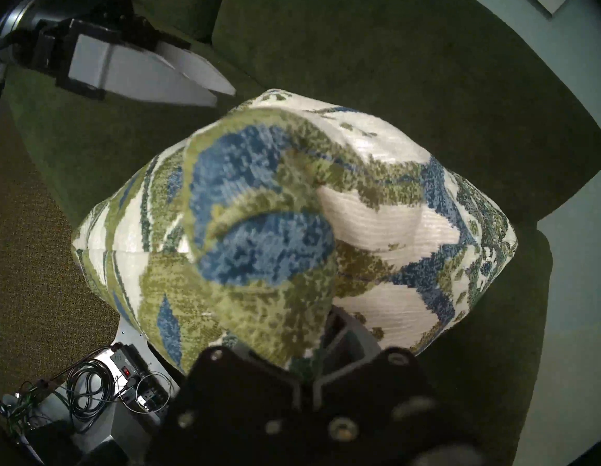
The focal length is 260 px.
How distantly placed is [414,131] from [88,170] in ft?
2.232

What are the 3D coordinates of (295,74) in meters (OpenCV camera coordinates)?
(-0.013, -0.387, 0.591)

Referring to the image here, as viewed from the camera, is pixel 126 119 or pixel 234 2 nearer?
pixel 126 119

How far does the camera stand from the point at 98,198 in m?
0.445

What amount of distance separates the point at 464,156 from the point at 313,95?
370mm

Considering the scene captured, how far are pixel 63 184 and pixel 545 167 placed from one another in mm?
979

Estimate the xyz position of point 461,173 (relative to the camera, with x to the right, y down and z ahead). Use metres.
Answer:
(0.343, -0.127, 0.505)

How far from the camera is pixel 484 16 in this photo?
37.3 cm

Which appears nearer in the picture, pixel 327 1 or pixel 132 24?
pixel 132 24

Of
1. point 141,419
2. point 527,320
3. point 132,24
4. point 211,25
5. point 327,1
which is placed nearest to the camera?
point 132,24

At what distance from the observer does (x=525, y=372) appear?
0.273 meters

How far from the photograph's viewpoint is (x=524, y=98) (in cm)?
38.9

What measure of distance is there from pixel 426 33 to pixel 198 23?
640 mm

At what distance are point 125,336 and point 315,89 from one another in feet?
2.950

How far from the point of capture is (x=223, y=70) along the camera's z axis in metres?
0.658

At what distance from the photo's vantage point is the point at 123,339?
71.8cm

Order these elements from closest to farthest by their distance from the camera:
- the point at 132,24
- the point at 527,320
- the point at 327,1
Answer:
the point at 132,24 → the point at 527,320 → the point at 327,1

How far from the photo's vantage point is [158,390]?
677mm

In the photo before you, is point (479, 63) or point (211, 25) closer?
point (479, 63)

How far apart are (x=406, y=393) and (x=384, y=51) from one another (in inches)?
23.69

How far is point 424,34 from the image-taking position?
42.7cm

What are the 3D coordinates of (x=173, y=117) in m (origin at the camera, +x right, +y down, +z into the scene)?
(-0.287, -0.260, 0.542)

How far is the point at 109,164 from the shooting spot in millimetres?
468
